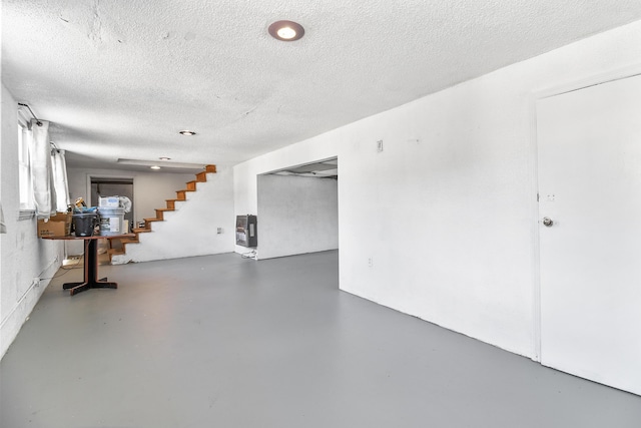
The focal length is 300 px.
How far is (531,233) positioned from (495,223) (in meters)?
0.26

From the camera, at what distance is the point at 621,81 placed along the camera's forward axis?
178 centimetres

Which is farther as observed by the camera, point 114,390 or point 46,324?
point 46,324

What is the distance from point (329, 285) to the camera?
420 centimetres

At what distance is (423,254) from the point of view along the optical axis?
114 inches

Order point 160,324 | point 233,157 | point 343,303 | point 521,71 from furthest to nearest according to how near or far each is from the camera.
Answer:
1. point 233,157
2. point 343,303
3. point 160,324
4. point 521,71

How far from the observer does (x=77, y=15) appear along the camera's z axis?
5.26ft

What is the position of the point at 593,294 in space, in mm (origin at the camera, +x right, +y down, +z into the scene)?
(1709, 502, 1876)

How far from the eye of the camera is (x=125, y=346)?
238cm

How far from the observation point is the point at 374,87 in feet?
8.64

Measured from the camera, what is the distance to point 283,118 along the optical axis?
3.54m

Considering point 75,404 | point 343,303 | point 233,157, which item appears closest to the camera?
point 75,404

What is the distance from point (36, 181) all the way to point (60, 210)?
1699mm

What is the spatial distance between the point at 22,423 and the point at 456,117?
347 cm

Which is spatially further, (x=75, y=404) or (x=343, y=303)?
(x=343, y=303)

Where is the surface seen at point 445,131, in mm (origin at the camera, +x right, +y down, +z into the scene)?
(1119, -737, 2689)

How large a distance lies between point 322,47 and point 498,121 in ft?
4.82

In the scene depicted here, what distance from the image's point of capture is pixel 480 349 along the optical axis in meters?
2.30

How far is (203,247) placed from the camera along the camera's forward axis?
277 inches

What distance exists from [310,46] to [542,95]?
1640 millimetres

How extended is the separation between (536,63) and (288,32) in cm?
176

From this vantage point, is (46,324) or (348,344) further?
(46,324)

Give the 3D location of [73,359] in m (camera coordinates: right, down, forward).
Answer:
(-1.81, 1.06, 2.19)
